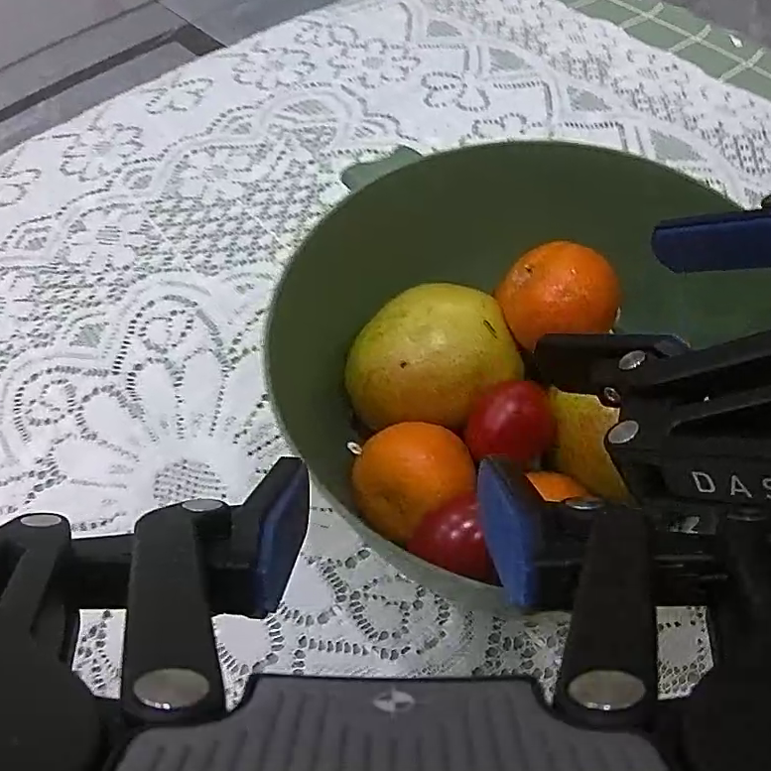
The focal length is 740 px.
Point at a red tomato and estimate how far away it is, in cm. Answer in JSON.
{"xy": [512, 421], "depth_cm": 25.2}
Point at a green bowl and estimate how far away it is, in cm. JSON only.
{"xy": [456, 214], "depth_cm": 31.0}
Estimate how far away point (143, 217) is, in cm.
41.5
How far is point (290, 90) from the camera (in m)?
0.498
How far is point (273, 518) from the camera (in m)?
0.113
